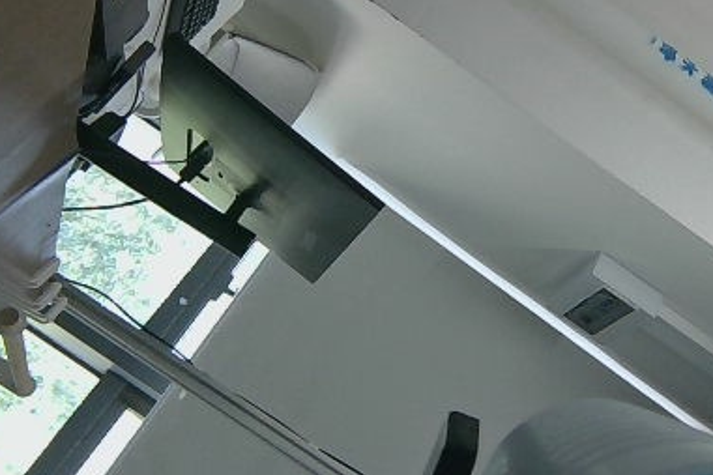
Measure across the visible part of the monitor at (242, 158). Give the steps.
Physical size ~ 30.9 cm
Edges: (161, 92), (346, 244)
Size in pixels = sqrt((346 - 161)**2 + (244 - 92)**2) = 239 px
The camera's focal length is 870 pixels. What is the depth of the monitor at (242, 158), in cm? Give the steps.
Distance = focal length * physical size / size in pixels = 870 * 30.9 / 239 = 112.5 cm
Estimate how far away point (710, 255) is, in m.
2.47
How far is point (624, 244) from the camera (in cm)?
260.5
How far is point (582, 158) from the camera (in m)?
2.43
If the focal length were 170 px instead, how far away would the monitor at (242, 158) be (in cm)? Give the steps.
Distance = focal length * physical size / size in pixels = 170 * 30.9 / 239 = 22.0 cm
